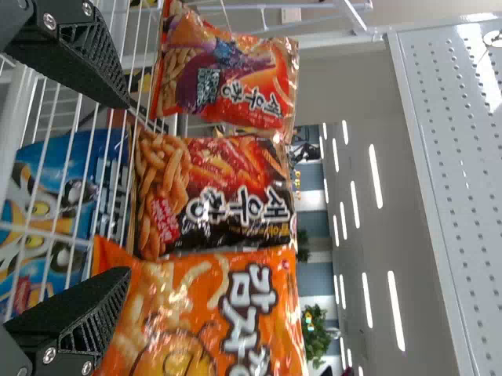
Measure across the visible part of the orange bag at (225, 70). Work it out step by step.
True size ≈ 20.2 cm
Endpoints: (158, 58), (297, 83)
Size in pixels = √((297 − 158)² + (83 − 58)²) = 141 px
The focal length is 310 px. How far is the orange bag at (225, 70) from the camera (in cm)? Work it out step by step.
Distance = focal length × true size / size in pixels = 310 × 20.2 / 141 = 44.4 cm
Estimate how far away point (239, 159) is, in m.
0.38
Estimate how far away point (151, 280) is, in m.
0.27
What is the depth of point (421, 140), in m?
0.41
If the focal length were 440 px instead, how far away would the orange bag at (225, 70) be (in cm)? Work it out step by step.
Distance = focal length × true size / size in pixels = 440 × 20.2 / 141 = 63.0 cm
